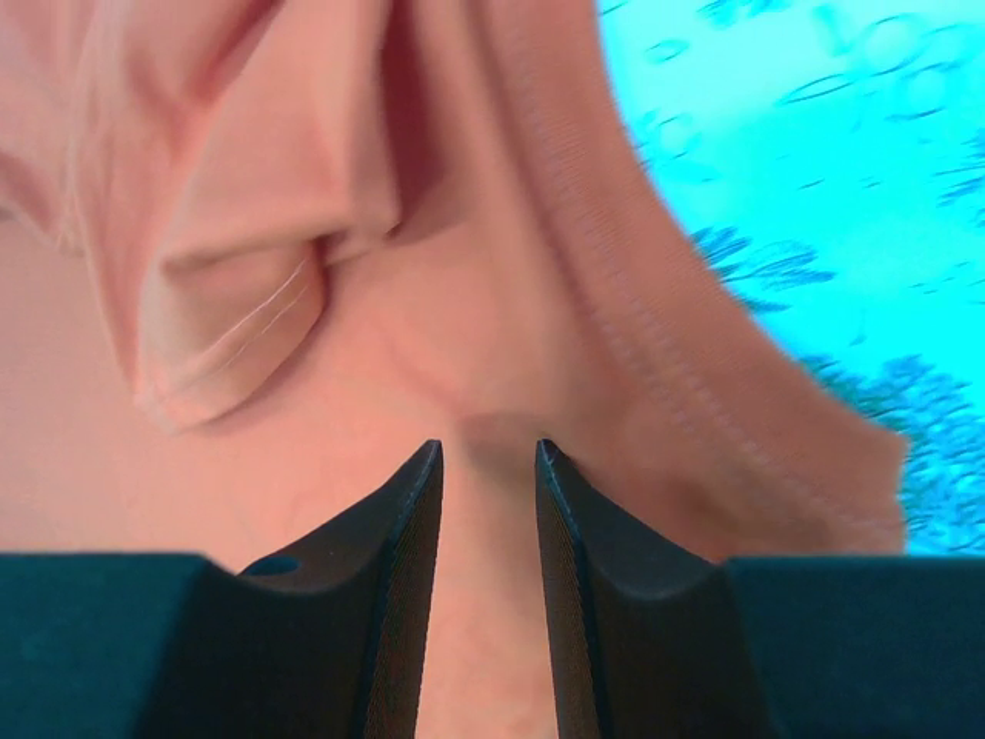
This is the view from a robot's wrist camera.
**Is the cloth @ column 363, row 230 within 3 centimetres of the gripper's line of approach?
a: No b: Yes**
a: No

**Guess how far the cloth @ column 363, row 230 is from the lens.
a: 9.0 centimetres b: 37.7 centimetres c: 14.6 centimetres d: 23.4 centimetres**
c: 14.6 centimetres

